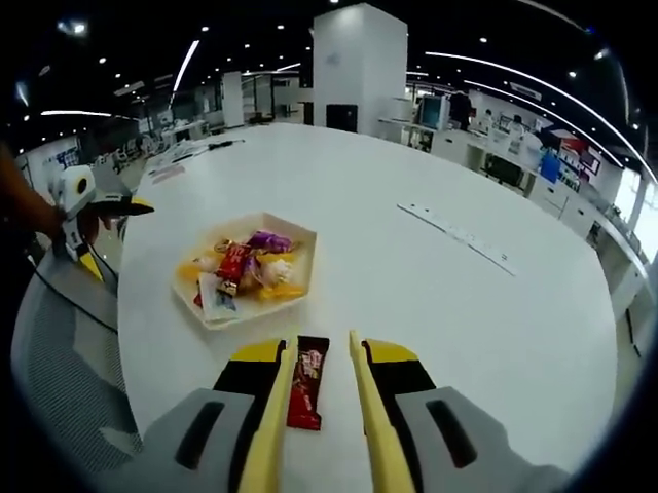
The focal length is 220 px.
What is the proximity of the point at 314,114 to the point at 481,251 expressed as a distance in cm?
349.5

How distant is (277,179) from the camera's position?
1.879 ft

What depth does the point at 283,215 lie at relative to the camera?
1.388 feet

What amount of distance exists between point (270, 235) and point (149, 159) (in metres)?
1.49

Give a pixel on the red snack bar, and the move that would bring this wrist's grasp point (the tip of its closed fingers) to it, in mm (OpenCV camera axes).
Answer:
(307, 382), offset (-29, 71, 47)

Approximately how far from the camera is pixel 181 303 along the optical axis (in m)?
0.25

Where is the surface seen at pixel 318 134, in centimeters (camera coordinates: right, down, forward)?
(-4.8, -65.4, 113.0)

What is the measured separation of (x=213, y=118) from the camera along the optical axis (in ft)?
15.29

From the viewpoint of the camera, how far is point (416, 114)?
80.93 inches

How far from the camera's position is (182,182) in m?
0.61

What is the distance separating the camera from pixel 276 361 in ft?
0.27

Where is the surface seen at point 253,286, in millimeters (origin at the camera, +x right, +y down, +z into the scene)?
(-90, 47, 255)

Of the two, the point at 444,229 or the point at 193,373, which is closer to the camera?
the point at 193,373

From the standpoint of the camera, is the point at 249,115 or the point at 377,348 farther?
the point at 249,115

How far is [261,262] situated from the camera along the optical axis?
0.910 ft

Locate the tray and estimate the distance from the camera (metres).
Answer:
(298,269), 0.298 metres

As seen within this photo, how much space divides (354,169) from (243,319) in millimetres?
559

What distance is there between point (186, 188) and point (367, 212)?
0.55 m

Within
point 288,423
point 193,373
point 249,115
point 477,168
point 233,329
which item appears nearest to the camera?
point 288,423
